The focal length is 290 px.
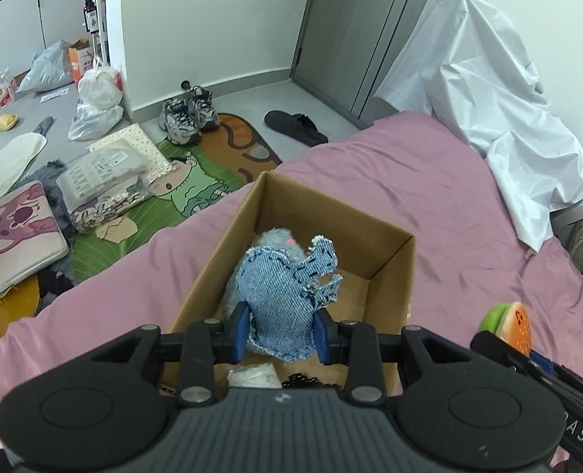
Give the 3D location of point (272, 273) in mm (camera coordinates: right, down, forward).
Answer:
(-9, 18, 141)

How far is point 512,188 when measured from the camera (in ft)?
1.614

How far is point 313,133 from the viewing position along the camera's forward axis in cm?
116.9

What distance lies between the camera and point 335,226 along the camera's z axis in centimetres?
27.9

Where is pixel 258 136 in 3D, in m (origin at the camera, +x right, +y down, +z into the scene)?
(-0.133, -0.412, 1.148)

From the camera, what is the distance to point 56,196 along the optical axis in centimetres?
77.8

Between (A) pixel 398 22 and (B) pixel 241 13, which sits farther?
(B) pixel 241 13

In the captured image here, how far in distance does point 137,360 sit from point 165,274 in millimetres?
228

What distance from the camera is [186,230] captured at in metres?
0.318

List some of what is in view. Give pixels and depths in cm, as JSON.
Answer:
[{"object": "grey furry plush", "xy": [275, 236], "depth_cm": 24.4}, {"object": "open cardboard box", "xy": [393, 268], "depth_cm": 26.9}, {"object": "white sheet", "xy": [500, 108], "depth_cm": 58.7}, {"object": "blue denim soft toy", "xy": [285, 292], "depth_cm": 13.7}]

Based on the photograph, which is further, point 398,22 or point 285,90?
point 285,90

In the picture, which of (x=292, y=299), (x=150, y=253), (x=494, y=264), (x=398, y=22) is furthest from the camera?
(x=398, y=22)

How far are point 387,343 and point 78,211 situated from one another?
0.934 m

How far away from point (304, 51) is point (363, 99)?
18.00 inches

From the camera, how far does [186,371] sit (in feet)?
0.221

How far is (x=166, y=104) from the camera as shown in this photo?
1.016 metres

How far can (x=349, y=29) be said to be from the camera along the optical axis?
1100 mm

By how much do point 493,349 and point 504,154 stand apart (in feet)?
2.050
